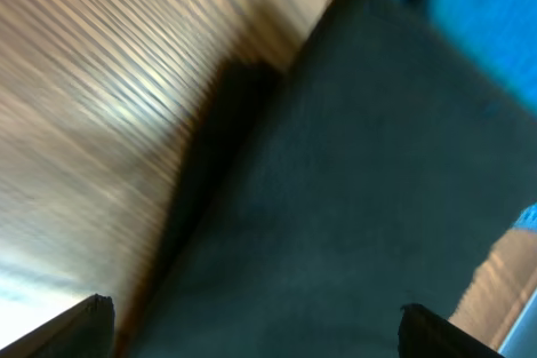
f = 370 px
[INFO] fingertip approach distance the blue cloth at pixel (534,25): 0.125m
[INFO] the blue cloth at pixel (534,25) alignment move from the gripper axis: Right 0.137m / up 0.063m
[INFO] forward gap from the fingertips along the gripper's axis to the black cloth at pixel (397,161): 0.055m
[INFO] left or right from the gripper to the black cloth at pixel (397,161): Right
